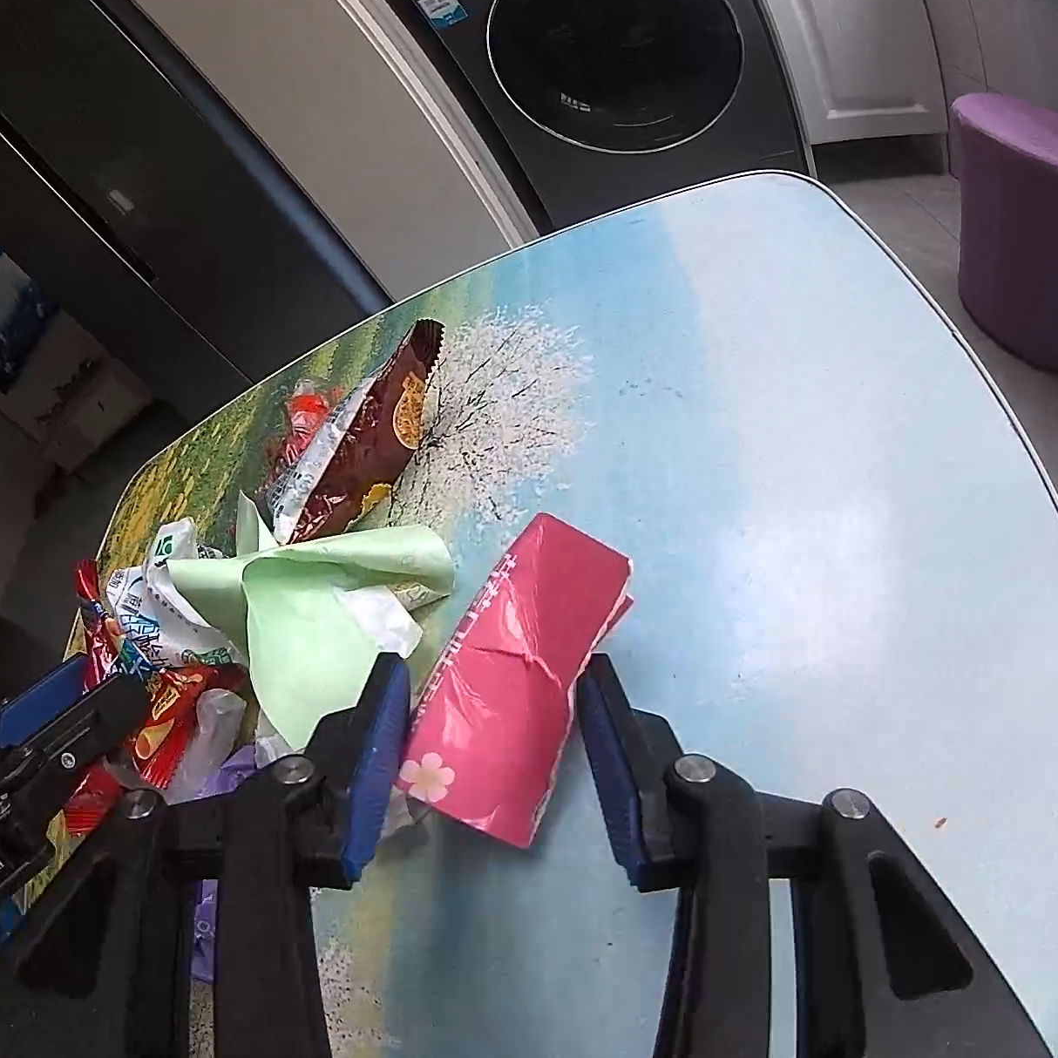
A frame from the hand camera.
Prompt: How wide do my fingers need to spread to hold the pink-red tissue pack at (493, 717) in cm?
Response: about 3.0 cm

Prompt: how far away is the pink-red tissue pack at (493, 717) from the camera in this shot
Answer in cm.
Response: about 10.8 cm

